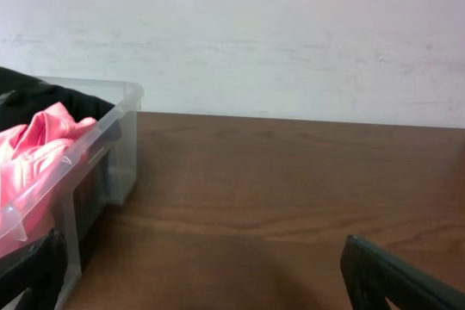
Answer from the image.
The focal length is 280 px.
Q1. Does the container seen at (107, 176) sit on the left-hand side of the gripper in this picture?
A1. yes

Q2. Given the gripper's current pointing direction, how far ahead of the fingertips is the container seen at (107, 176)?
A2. 8.6 inches

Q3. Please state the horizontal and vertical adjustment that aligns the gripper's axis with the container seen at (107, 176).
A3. left 4.5 inches, then down 3.6 inches

